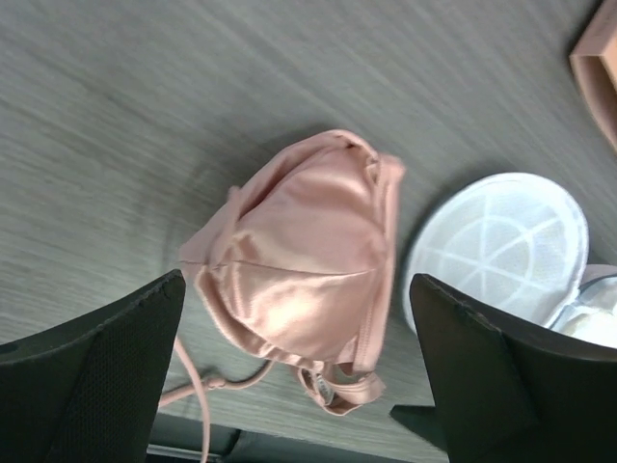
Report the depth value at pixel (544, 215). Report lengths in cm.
About 30.6cm.
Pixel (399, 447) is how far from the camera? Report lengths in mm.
About 355mm.
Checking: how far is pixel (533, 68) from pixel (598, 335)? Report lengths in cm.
About 26.1cm.
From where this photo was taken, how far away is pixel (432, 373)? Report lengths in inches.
About 4.9in.
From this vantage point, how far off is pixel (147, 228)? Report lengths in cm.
About 20.9cm.
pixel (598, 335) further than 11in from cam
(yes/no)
Yes.
